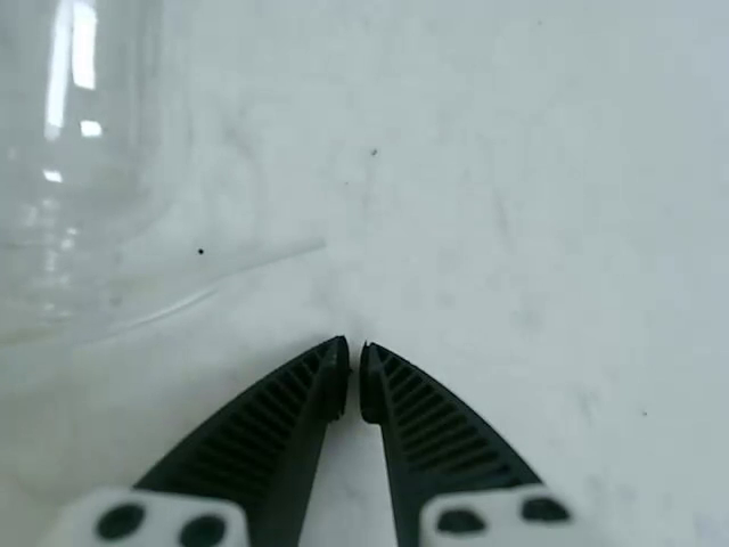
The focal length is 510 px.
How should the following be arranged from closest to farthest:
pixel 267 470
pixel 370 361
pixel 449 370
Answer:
pixel 267 470
pixel 370 361
pixel 449 370

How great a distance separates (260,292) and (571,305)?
0.353 ft

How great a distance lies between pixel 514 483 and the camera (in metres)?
0.088

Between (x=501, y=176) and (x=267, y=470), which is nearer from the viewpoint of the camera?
(x=267, y=470)

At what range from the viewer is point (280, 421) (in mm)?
102

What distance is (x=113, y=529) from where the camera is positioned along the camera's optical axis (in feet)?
0.246

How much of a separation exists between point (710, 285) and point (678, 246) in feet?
0.064

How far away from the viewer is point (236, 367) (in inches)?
5.80

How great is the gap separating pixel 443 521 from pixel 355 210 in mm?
104

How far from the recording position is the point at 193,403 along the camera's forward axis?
0.468ft

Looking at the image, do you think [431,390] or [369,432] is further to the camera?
[369,432]

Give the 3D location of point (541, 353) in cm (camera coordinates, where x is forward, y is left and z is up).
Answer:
(17.5, -5.7, -2.7)

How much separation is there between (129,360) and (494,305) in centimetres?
11.3

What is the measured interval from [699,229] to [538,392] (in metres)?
0.100

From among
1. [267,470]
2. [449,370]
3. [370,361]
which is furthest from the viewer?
[449,370]

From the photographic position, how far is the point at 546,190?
18.6 centimetres

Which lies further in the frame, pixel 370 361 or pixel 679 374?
pixel 679 374

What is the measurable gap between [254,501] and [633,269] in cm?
16.4

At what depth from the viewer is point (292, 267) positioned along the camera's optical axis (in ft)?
0.509

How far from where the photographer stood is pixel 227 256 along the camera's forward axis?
14.8 cm

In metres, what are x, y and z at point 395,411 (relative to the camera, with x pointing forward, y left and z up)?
(0.107, -0.004, -0.029)

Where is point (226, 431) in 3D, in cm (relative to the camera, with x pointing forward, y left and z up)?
(10.0, 2.9, -3.0)

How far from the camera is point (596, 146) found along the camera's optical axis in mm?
196
